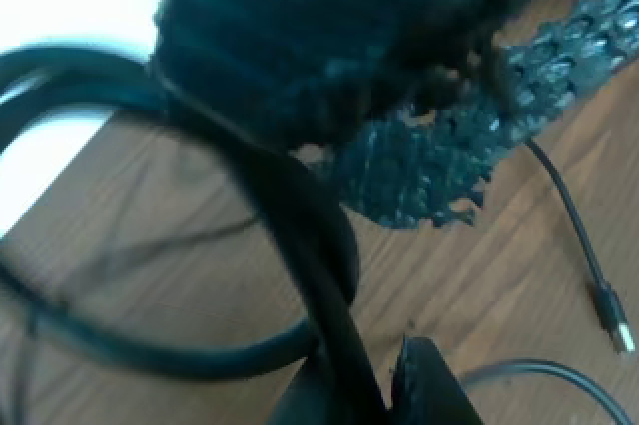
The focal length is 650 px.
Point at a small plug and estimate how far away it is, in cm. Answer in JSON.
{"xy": [608, 308], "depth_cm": 33.6}
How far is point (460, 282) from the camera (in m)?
0.368
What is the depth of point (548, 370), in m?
0.329
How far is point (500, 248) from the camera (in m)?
0.371
